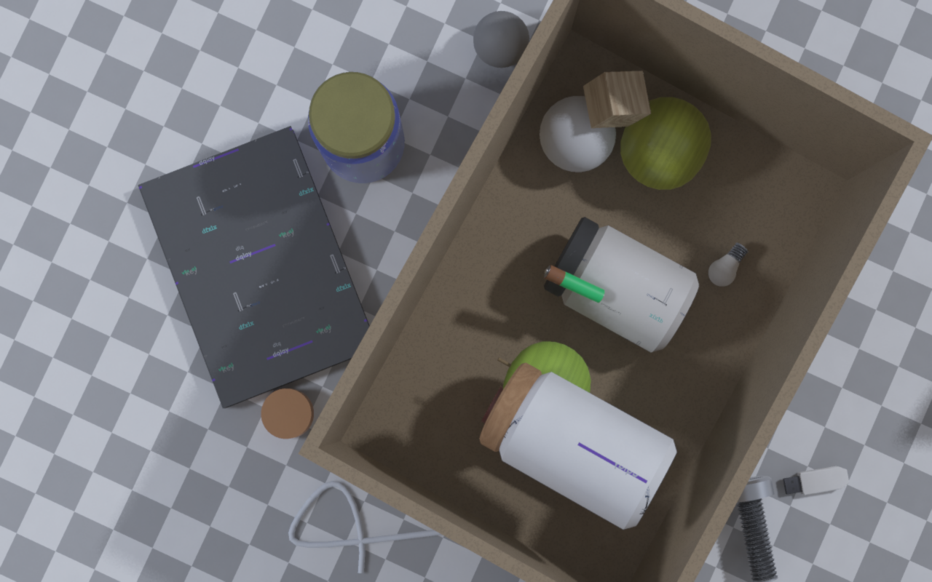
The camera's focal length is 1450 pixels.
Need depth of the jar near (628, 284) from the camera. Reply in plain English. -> Measured from the camera, the jar near (628, 284) is 103.8 cm away.
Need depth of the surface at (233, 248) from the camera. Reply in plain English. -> Measured from the camera, the surface at (233, 248) is 109.4 cm away.
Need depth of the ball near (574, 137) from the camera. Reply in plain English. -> Measured from the camera, the ball near (574, 137) is 105.7 cm away.
